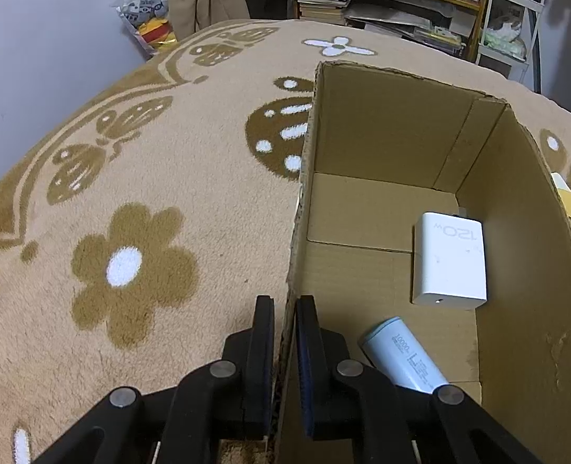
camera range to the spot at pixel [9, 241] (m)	0.255
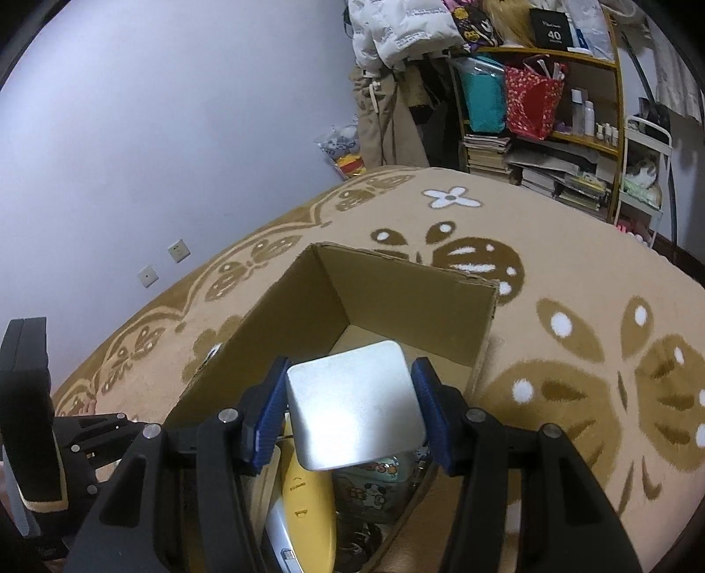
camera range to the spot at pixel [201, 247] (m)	1.139
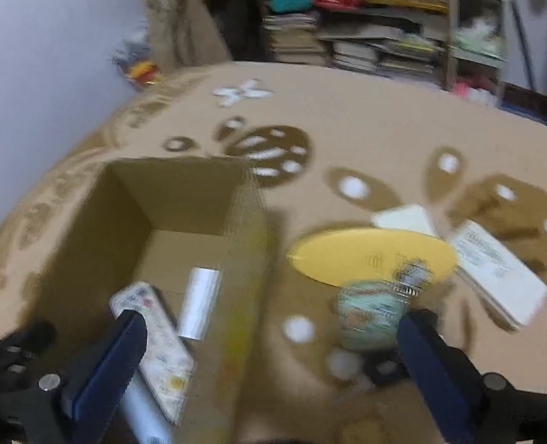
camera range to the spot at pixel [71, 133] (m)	1.139
